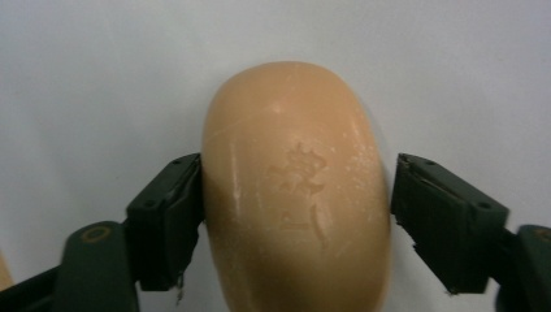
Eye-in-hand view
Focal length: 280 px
So how much further back is point (330, 52) than the tan oval soap bar at pixel (295, 189), then? A rough figure will do. Say it as you would aloud.
Answer:
Four centimetres.
i need the depth for point (285, 40)
A rough figure will do. Say it as you would aloud.
Answer:
Eleven centimetres.
Please report the distance between the lens and point (42, 203). A rough figure will do. Say it as you would aloud.
Answer:
Ten centimetres.
